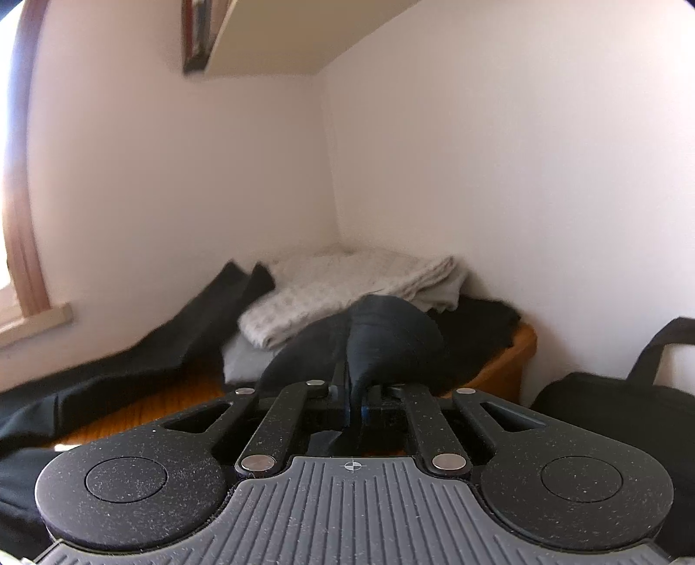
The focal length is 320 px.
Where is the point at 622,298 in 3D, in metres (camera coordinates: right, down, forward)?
(0.260, 0.005, 0.238)

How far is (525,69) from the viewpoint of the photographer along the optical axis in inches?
9.58

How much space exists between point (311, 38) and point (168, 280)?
461mm

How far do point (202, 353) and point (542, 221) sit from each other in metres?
0.40

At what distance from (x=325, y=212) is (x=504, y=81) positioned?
1.387 ft

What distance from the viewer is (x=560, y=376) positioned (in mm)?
317

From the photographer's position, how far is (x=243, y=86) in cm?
48.7

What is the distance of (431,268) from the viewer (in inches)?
15.21

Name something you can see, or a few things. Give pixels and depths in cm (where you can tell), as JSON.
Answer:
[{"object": "black bag", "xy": [616, 412]}, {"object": "black garment", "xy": [482, 321], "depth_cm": 33.9}, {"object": "shelf", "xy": [269, 39], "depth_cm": 36.2}]

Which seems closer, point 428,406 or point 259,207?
point 428,406

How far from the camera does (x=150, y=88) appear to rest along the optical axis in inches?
15.68

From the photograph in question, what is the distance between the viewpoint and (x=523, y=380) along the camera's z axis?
362 mm

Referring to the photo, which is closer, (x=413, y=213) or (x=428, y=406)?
(x=428, y=406)

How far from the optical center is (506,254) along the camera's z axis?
34.7 cm

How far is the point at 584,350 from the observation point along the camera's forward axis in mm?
287

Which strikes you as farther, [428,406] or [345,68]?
[345,68]

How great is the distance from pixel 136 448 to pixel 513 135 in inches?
14.97

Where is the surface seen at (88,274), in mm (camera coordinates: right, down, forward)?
(-449, -32, 400)
